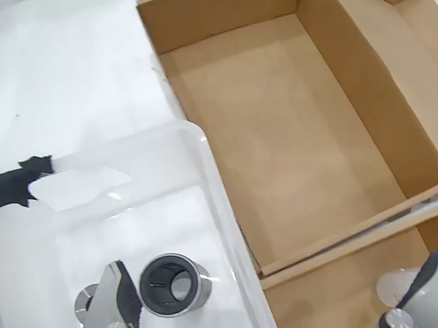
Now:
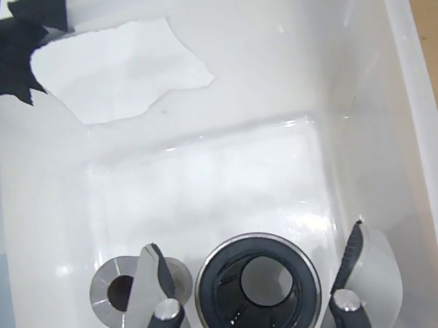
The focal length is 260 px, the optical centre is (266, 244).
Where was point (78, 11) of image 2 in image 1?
[57, 164]
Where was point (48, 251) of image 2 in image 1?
[32, 296]
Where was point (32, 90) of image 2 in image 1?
[28, 200]
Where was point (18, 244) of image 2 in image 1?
[10, 295]
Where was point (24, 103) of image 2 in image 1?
[23, 206]
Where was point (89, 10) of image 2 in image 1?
[64, 163]
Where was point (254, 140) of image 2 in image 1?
[165, 203]
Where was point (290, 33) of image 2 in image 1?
[165, 154]
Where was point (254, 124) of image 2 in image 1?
[163, 193]
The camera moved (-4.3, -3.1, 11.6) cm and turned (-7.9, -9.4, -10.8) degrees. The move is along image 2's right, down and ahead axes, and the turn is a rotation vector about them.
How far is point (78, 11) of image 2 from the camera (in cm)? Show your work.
Match in image 1: (57, 164)
Lens distortion: too large to triangulate
Depth ≈ 8.2 cm
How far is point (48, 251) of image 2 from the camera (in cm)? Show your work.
Match in image 1: (32, 296)
Lens distortion: too large to triangulate
Depth ≈ 17.7 cm
